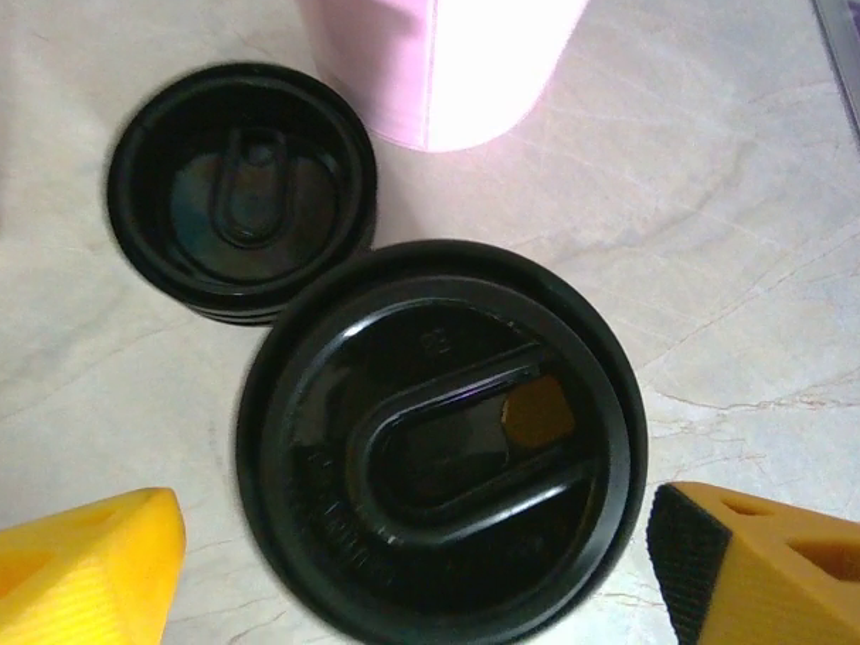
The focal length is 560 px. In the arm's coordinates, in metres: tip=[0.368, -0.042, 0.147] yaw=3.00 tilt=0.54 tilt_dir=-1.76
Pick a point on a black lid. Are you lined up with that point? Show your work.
Black lid: pixel (444, 440)
Where the gripper would land: (414, 492)
Offset right in the picture ≈ 0.007 m
Offset up in the picture ≈ 0.009 m
Picture right, in the arm's axes = (cos(yaw), sin(yaw)) = (cos(3.00), sin(3.00)) = (-0.990, 0.141)
Picture up, in the arm's axes = (-sin(yaw), cos(yaw)) = (-0.141, -0.990)
Move = offset right * picture right + offset up * picture up = 0.007 * (-0.990, 0.141) + 0.009 * (-0.141, -0.990) = (-0.008, -0.008) m
Target = tip + move = (0.368, -0.042) + (-0.008, -0.008) = (0.360, -0.050) m
Length of the move = sqrt((-0.008)^2 + (-0.008)^2) = 0.011 m
Lined up (within 0.02 m)? 0.011 < 0.02, so yes
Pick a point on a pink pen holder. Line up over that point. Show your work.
Pink pen holder: pixel (444, 43)
Where the gripper would land: (414, 492)
Offset right in the picture ≈ 0.011 m
Offset up in the picture ≈ 0.110 m
Picture right, in the arm's axes = (cos(yaw), sin(yaw)) = (cos(3.00), sin(3.00)) = (-0.990, 0.141)
Picture up, in the arm's axes = (-sin(yaw), cos(yaw)) = (-0.141, -0.990)
Move = offset right * picture right + offset up * picture up = 0.011 * (-0.990, 0.141) + 0.110 * (-0.141, -0.990) = (-0.026, -0.107) m
Target = tip + move = (0.368, -0.042) + (-0.026, -0.107) = (0.342, -0.149) m
Length of the move = sqrt((-0.026)^2 + (-0.107)^2) = 0.110 m
Lined up to begin with (within 0.02 m)? 0.110 >= 0.02, so no
